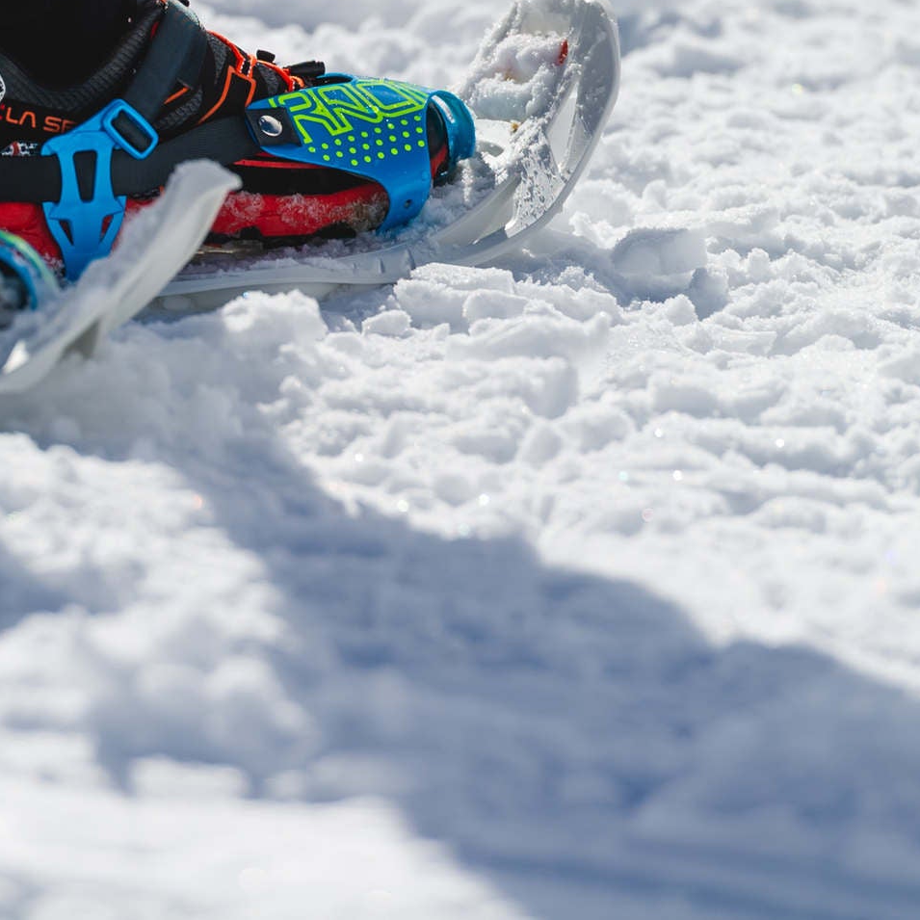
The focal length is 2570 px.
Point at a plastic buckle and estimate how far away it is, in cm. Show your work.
Position in the image: (96, 204)
Edges: (66, 277), (118, 100)
Apparent size = √((118 - 66)² + (277 - 100)²) = 184 px
Physical size ≈ 8.6 cm
Distance = focal length × physical size / apparent size = 2570 × 8.6 / 184 = 120.1 cm
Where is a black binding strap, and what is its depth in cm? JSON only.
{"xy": [47, 170], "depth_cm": 119.3}
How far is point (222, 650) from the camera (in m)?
0.938
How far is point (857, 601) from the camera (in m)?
0.985
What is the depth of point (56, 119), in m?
1.187
